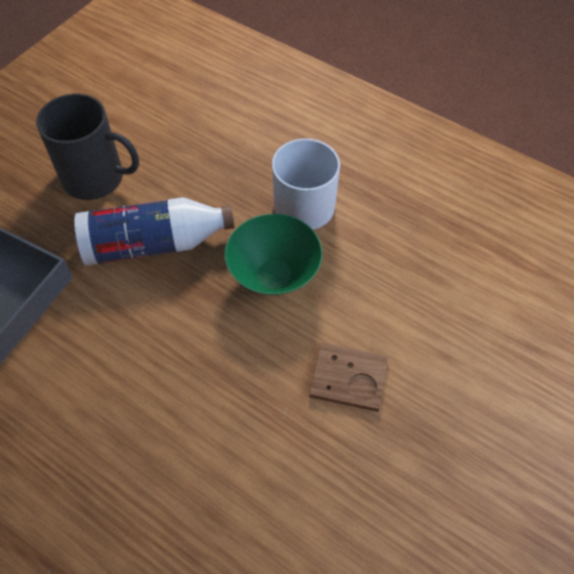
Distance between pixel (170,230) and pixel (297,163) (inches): 8in
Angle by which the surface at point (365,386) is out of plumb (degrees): 90 deg
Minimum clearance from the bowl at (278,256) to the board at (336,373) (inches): 3in
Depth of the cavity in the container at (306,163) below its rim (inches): 3in
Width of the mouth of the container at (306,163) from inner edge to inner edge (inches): 3in
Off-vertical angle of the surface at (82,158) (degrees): 0 deg
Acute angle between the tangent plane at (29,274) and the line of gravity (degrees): 90 deg
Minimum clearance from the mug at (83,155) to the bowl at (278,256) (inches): 7in
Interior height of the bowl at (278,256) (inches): 2in
